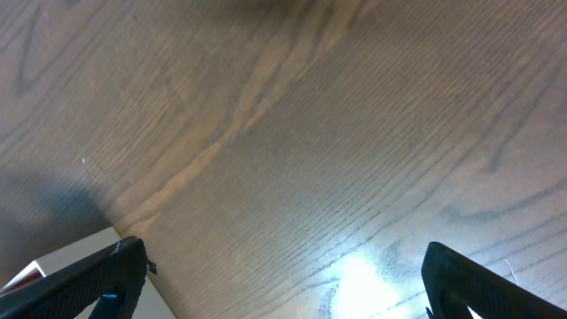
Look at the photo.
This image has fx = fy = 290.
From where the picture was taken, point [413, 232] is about 27.1 cm away.
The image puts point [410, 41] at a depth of 25.2 cm.
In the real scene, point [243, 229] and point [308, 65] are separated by 18.4 cm, point to point.
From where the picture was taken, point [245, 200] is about 30.9 cm away.
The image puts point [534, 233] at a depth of 24.7 cm.
